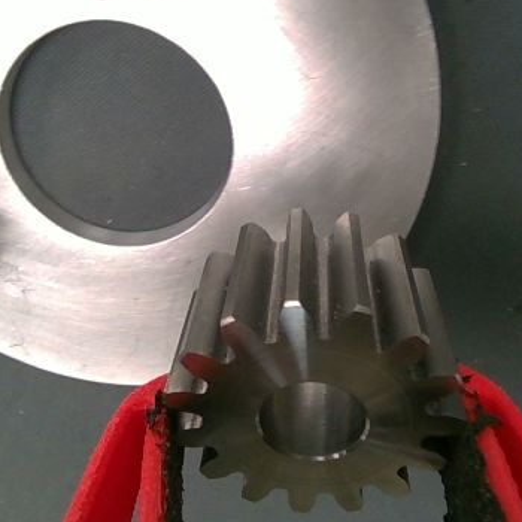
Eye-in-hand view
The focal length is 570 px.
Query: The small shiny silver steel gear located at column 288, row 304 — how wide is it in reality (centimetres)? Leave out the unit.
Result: 4
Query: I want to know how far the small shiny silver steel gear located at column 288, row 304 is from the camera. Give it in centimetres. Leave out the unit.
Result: 7
